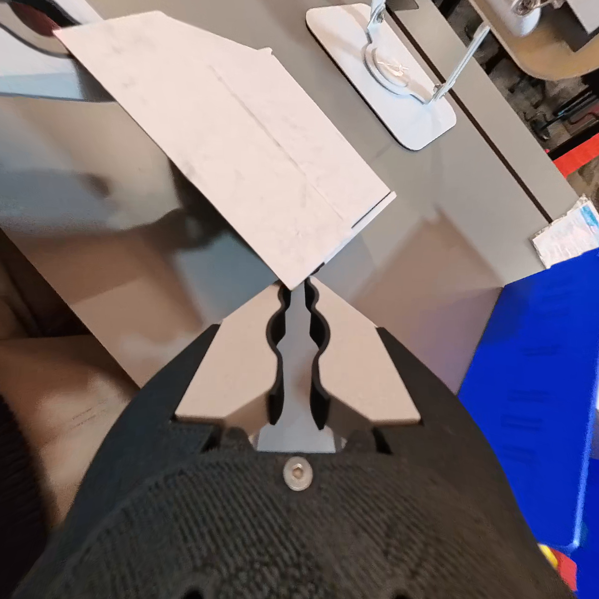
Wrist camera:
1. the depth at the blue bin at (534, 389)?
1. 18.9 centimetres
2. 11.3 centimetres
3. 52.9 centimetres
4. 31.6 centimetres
1.
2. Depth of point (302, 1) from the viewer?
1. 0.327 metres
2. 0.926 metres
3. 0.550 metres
1.
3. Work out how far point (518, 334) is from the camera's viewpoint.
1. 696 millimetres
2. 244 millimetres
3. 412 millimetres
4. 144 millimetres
2.
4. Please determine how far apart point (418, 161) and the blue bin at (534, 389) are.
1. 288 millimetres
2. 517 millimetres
1.
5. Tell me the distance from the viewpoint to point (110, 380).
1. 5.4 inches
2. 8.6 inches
2.
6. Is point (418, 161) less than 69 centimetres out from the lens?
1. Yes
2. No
1.
